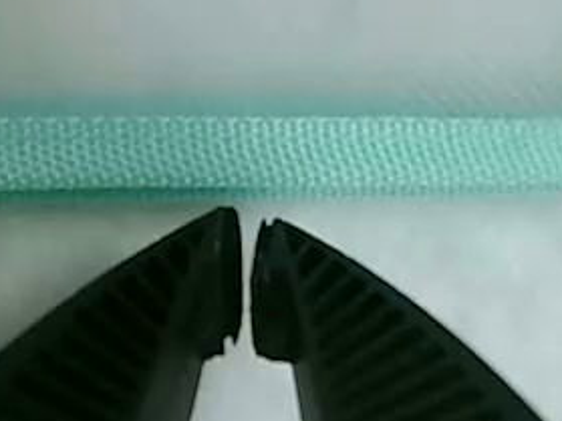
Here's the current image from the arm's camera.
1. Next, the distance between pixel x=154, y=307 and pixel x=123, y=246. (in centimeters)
3.0
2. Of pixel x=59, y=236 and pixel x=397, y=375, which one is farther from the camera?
pixel x=59, y=236
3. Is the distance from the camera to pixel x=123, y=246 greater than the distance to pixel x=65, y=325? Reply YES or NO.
YES.
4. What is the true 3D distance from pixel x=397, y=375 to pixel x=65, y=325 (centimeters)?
3.9
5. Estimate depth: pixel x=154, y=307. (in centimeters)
11.3
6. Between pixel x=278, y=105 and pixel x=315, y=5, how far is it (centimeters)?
1.8
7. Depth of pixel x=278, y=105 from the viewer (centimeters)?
14.4
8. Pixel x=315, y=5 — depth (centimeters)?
14.4
